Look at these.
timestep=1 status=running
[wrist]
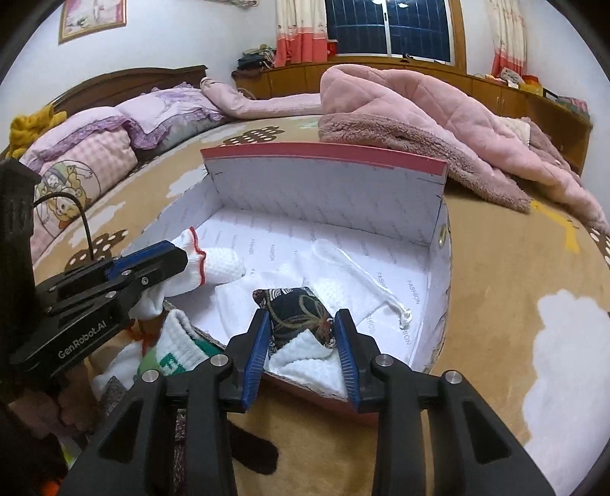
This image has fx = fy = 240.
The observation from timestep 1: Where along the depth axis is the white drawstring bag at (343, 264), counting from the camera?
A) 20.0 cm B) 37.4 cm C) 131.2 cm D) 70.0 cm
A) 20.0 cm
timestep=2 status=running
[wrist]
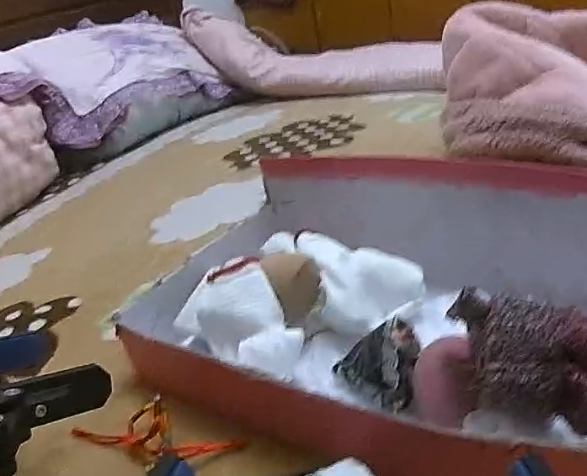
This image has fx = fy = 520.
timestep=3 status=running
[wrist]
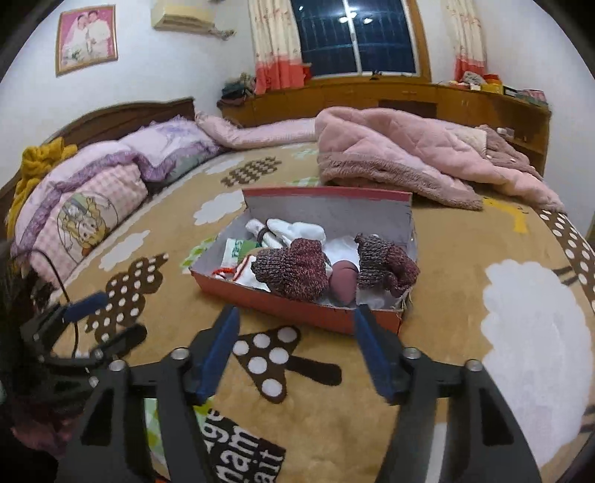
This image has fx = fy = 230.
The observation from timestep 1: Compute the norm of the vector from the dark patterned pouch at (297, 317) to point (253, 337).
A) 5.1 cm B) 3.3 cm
B) 3.3 cm
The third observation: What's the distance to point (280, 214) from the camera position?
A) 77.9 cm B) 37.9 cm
B) 37.9 cm
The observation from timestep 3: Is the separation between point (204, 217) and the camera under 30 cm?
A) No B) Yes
A) No
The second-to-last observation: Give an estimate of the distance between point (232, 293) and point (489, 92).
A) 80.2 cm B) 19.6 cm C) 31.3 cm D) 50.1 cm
C) 31.3 cm
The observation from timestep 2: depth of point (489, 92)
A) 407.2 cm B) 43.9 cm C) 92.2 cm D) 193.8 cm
B) 43.9 cm
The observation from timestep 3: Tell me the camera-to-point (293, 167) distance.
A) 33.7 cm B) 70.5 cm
B) 70.5 cm
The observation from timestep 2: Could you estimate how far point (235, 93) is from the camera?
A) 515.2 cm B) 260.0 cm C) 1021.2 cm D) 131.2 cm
D) 131.2 cm
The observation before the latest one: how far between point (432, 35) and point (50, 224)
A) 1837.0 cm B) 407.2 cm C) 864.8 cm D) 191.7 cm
D) 191.7 cm
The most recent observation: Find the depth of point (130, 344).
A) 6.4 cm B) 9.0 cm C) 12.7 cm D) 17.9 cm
C) 12.7 cm
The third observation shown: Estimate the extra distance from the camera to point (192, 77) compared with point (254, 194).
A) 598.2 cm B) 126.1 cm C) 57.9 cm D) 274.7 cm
B) 126.1 cm
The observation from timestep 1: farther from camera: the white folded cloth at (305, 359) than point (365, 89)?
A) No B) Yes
A) No
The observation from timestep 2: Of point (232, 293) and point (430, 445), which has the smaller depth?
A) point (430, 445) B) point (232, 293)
A) point (430, 445)
